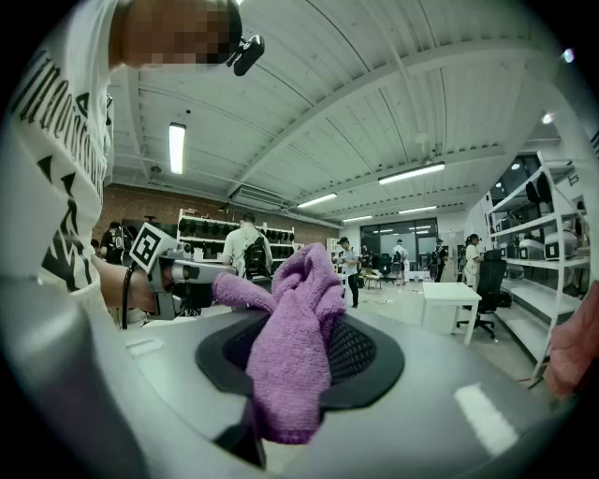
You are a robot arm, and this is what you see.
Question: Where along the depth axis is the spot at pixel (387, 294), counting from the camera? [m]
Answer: 3.56 meters

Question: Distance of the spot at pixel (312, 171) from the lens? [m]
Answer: 2.89 meters

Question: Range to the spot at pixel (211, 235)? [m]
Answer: 2.85 meters

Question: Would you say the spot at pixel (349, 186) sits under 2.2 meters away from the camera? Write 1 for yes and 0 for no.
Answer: 0

